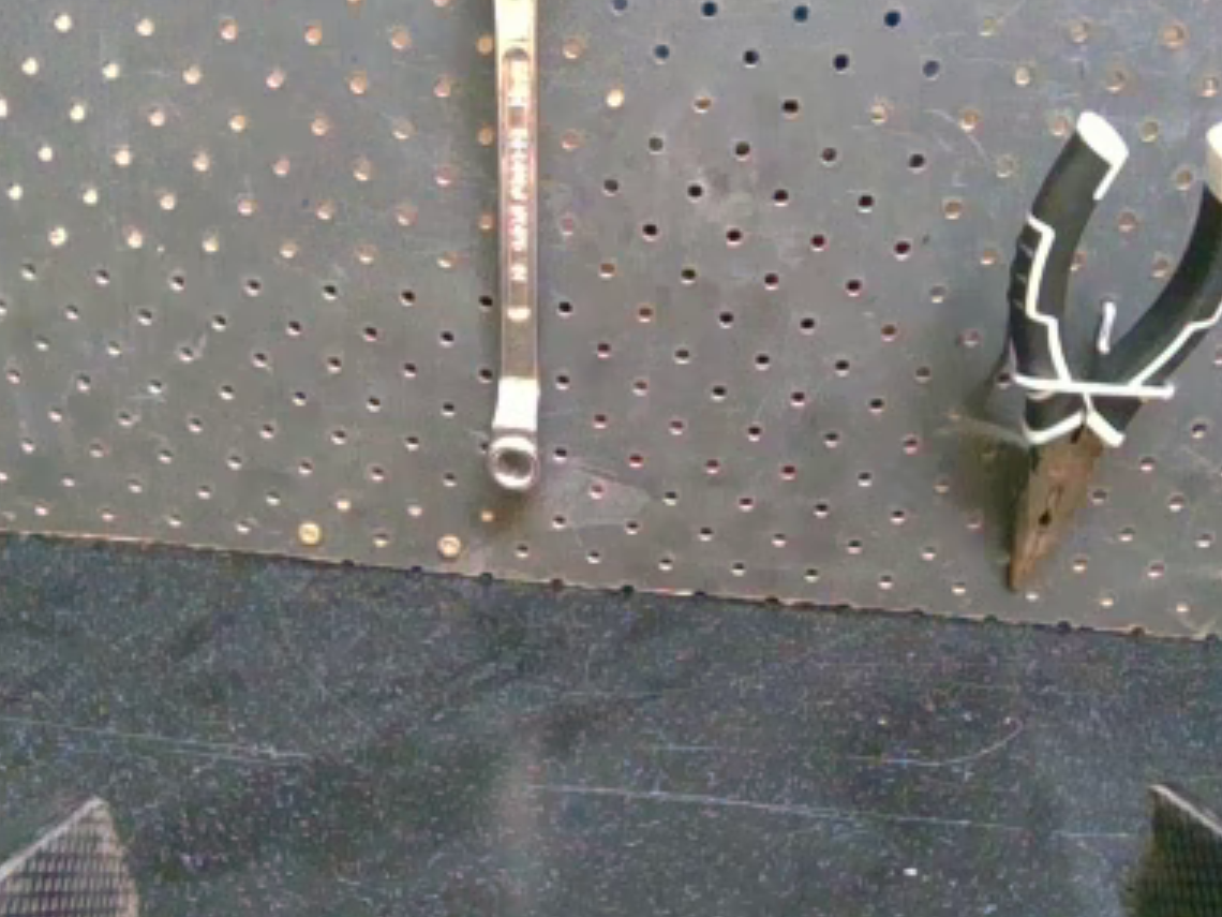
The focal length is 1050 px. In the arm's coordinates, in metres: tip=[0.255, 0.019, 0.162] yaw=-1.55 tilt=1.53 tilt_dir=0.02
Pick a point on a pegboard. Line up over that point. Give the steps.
Pegboard: pixel (85, 133)
Going straight down, the gripper lands: below the image
Gap right in the image ~ -0.183 m
Gap up in the image ~ 0.263 m
Image right, in the arm's axes = (cos(yaw), sin(yaw)) = (cos(-1.55), sin(-1.55)) = (0.021, -1.000)
Image up, in the arm's axes = (-sin(yaw), cos(yaw)) = (1.000, 0.021)
Move = gap right * image right + gap up * image up = -0.183 * (0.021, -1.000) + 0.263 * (1.000, 0.021) = (0.259, 0.189) m
New position = tip + move = (0.255, 0.019) + (0.259, 0.189) = (0.514, 0.208) m
Length of the move = sqrt(0.259**2 + 0.189**2) = 0.321 m
Lined up to begin with (within 0.02 m)? 0.321 >= 0.02, so no
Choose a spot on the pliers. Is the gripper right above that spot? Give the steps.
Pliers: pixel (1085, 387)
Going straight down, the gripper lands: below the image
Gap right in the image ~ 0.128 m
Gap up in the image ~ 0.213 m
Image right, in the arm's axes = (cos(yaw), sin(yaw)) = (cos(-1.55), sin(-1.55)) = (0.021, -1.000)
Image up, in the arm's axes = (-sin(yaw), cos(yaw)) = (1.000, 0.021)
Move = gap right * image right + gap up * image up = 0.128 * (0.021, -1.000) + 0.213 * (1.000, 0.021) = (0.216, -0.124) m
New position = tip + move = (0.255, 0.019) + (0.216, -0.124) = (0.471, -0.105) m
Length of the move = sqrt(0.216**2 + (-0.124)**2) = 0.249 m
Lined up (within 0.02 m)? 0.249 >= 0.02, so no
